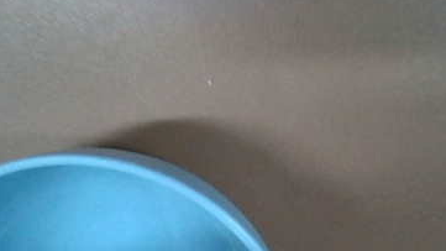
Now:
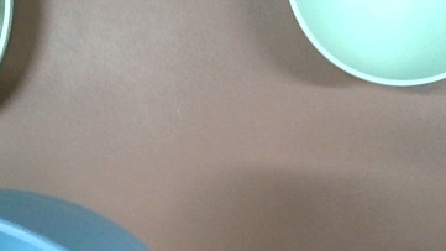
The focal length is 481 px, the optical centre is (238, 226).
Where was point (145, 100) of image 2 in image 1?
[144, 73]
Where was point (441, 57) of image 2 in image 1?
out of view
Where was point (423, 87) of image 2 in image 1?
out of view
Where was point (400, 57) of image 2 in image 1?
out of view
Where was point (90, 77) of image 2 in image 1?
[32, 46]
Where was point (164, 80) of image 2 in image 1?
[175, 27]
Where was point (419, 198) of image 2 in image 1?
out of view
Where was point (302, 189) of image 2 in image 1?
out of view
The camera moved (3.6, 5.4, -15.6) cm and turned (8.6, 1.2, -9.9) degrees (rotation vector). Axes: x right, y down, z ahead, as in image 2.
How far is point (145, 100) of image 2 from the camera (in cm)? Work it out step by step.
Match in image 1: (144, 73)
Lens distortion: small
Corrected for the turn = (144, 73) rotated by (-8.6, -1.2, 9.9) degrees = (158, 135)
Parallax in y = 135 − 100 = 35 px
Pixels from centre = 135 − 226 = -91 px
Depth = (focal length × move down − pixels from centre × move ahead) / parallax = (481 × 5.4 − (-91) × (-15.6)) / 35 = (2597.4 − 1419.6) / 35 = 1177.8 / 35 = 33.7 cm
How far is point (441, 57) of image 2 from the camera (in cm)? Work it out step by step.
Match in image 1: out of view, so can't triangulate
Estimated depth ≈ 27.9 cm
